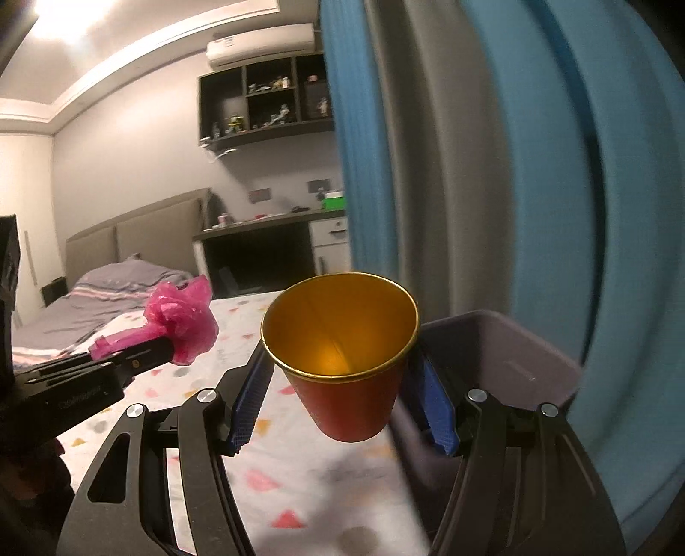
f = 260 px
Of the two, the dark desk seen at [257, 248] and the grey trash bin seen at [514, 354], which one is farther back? The dark desk
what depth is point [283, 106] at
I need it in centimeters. 153.1 centimeters
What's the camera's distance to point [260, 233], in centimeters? 160.9 centimeters
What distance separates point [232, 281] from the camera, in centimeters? 171.7 centimeters
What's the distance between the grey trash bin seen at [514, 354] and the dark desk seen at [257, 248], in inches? 62.8 inches
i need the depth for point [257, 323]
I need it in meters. 0.525 meters
